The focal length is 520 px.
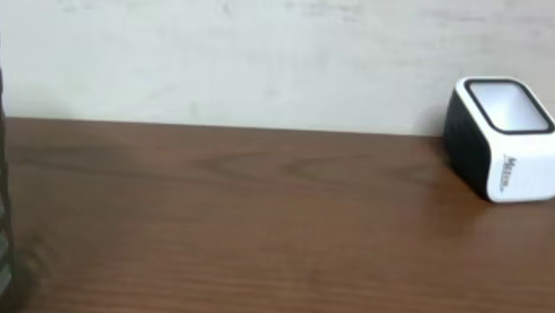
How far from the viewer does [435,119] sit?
0.644m

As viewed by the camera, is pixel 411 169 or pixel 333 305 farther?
pixel 411 169

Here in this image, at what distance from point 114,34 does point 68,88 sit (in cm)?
8.6

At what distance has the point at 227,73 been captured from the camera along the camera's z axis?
602mm

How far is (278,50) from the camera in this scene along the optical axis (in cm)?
59.4

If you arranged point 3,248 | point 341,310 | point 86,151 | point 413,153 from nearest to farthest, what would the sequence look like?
point 3,248
point 341,310
point 86,151
point 413,153

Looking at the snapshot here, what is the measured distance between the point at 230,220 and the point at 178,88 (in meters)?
0.222

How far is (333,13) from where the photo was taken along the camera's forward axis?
580 millimetres

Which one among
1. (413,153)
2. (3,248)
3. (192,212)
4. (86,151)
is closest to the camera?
(3,248)

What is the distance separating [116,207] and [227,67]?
0.741 ft

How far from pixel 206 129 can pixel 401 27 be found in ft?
0.816

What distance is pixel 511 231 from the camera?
0.464 m

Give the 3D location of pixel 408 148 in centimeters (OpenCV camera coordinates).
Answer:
(15.1, -0.8, 60.7)

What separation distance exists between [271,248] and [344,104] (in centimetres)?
26.8

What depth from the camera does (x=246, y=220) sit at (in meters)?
0.447

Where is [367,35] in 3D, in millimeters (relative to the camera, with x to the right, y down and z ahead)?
(99, -133, 593)

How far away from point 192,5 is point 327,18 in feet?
0.482

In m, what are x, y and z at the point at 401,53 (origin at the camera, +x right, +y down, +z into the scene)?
(0.141, -0.116, 0.605)

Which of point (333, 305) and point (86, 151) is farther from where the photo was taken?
point (86, 151)

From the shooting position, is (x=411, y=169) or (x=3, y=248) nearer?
(x=3, y=248)

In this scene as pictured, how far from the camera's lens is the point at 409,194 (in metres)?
0.509

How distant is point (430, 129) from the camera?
0.649m

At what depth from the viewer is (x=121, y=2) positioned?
22.10 inches
